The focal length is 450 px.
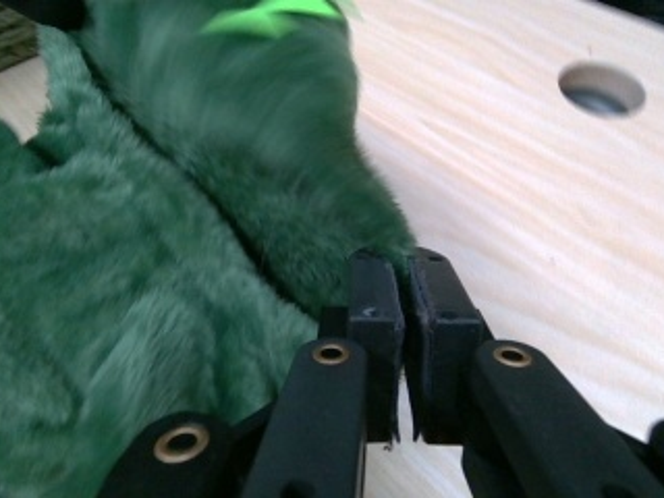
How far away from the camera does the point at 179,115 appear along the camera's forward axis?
98 mm

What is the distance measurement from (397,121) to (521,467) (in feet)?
0.742

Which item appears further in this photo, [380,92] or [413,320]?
[380,92]

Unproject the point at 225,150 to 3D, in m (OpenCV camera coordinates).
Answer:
(-0.022, -0.020, 0.094)

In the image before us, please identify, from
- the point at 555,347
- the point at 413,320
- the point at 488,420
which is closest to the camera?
the point at 488,420

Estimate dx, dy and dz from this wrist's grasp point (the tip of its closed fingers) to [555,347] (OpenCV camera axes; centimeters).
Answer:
(7.7, 3.4, 6.7)

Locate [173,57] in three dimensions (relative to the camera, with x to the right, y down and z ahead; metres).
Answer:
(-0.033, -0.041, 0.096)

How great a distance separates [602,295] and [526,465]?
6.67 inches

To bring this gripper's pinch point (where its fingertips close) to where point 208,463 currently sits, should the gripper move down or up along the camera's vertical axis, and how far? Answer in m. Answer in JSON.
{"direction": "down", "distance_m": 0.018}

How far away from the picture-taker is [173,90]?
0.098 metres

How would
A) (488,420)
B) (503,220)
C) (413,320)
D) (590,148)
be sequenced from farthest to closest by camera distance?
(590,148) > (503,220) > (413,320) > (488,420)

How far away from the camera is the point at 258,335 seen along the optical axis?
0.306 feet

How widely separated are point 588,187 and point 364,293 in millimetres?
194

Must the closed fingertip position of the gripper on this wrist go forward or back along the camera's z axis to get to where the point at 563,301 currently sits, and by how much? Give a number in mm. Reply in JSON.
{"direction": "forward", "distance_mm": 78}

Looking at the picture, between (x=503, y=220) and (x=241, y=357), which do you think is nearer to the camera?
(x=241, y=357)

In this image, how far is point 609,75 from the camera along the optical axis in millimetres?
274

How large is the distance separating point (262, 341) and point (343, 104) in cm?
5.2

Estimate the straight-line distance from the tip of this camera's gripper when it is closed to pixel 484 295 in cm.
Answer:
9.8

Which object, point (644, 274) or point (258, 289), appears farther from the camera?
point (644, 274)

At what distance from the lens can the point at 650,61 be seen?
0.897ft

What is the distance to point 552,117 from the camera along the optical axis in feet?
0.822

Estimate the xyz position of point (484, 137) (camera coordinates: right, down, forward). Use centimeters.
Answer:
(8.4, -6.1, 24.4)

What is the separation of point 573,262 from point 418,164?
3.51 inches

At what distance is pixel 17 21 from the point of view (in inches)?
11.13

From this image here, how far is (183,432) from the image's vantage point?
0.187 ft

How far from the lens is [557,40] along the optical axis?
0.289m

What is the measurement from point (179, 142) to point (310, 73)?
3.2 cm
